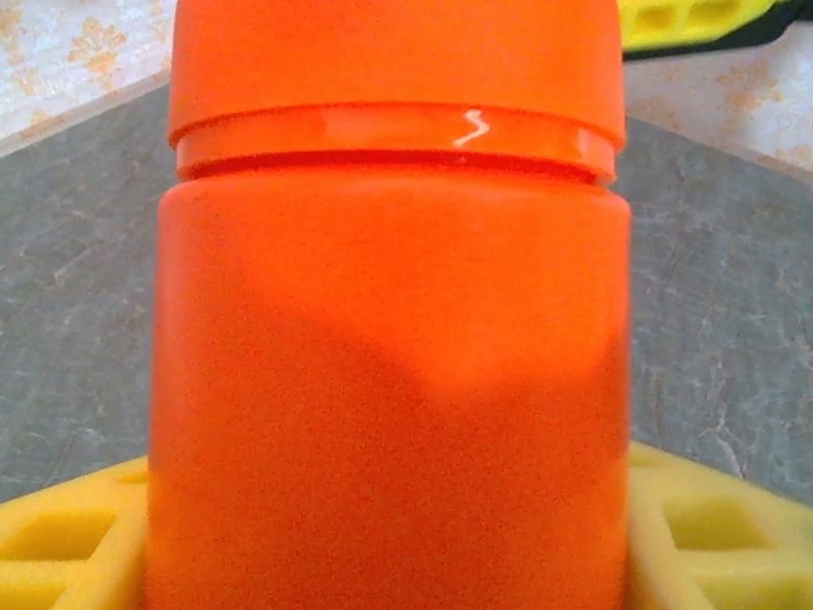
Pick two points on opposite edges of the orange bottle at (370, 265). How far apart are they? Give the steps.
Physical span ≈ 4.9 cm
Opposite edges: (159, 265), (626, 265)
Span in the image = 626 - 159 = 467 px
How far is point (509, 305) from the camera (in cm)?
5.4
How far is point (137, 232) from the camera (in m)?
0.43
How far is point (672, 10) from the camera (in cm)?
12.5
